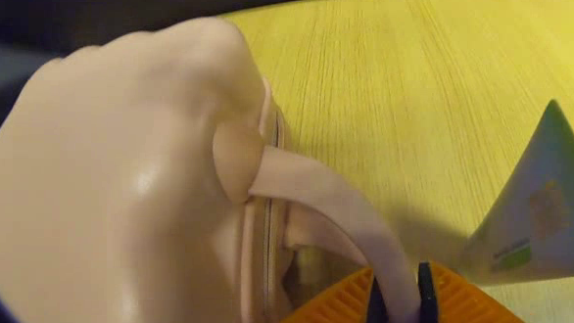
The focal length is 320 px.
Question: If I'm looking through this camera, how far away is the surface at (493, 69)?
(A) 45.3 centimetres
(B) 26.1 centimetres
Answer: B

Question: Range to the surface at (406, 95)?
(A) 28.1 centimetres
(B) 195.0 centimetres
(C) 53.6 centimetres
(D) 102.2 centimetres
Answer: A

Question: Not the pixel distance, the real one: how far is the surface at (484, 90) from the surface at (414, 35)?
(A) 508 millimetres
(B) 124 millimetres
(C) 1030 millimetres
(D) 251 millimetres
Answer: B

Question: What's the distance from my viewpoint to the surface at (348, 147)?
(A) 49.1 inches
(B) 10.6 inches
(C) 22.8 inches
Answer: B

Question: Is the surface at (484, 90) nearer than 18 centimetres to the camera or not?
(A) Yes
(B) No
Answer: B

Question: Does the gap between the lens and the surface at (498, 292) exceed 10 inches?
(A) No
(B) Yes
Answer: A

